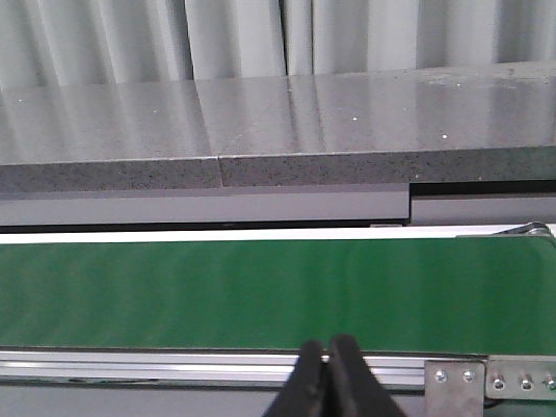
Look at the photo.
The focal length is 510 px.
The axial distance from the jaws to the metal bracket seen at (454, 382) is 14 centimetres.
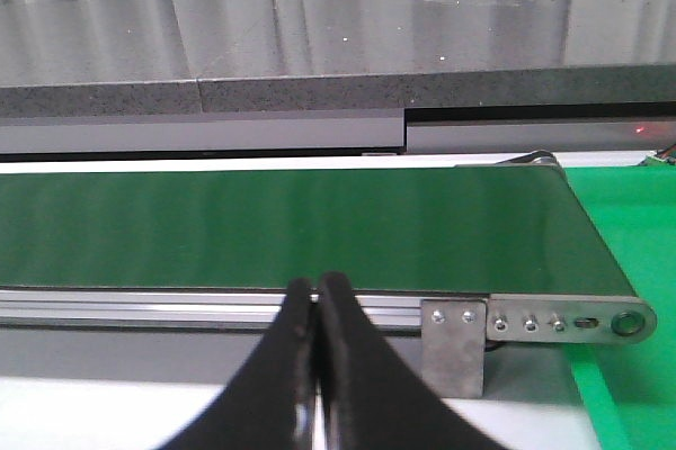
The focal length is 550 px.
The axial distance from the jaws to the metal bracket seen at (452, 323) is 14 centimetres.
